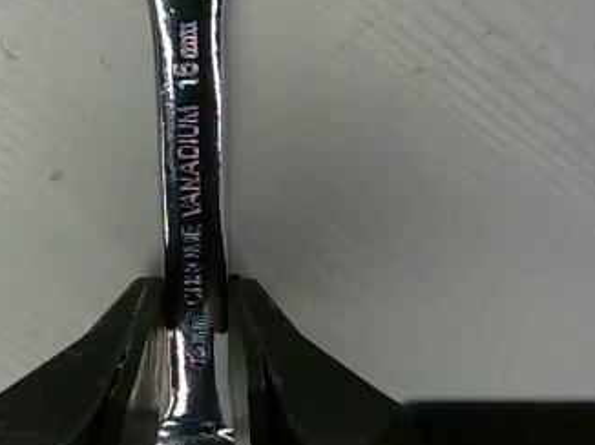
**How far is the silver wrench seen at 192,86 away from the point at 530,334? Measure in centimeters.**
9.0

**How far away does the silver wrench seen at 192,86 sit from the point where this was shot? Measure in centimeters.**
12.8

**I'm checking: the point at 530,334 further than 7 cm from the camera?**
yep

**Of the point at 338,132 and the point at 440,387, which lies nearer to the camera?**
point at 338,132

